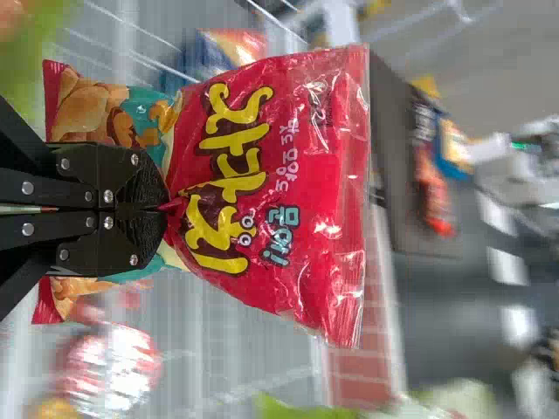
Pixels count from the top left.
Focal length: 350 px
What's the range from the camera to the spot at (141, 210) (m)? -> 0.146 meters or so.
closer one? the spot at (148, 227) / the spot at (54, 254) -> That would be the spot at (54, 254).
For the log: distance between the spot at (393, 38) and the spot at (445, 17) (m)? -> I get 0.236 meters.
Along the viewing direction, how far away is the spot at (434, 196) (m)? -> The camera is 1.268 meters from the spot at (434, 196).
What is the depth value of the spot at (420, 403) (m)? -> Looks like 0.312 meters.
